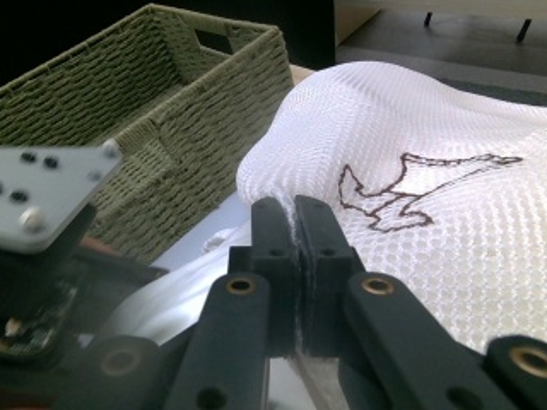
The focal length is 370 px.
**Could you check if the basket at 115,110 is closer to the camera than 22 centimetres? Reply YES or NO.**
NO

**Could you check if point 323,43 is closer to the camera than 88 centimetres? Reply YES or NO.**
NO

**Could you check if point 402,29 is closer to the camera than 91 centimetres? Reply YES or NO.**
NO

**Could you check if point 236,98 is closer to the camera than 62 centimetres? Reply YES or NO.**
YES

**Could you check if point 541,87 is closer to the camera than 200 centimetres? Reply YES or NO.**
YES

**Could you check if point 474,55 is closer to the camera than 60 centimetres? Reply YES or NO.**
NO

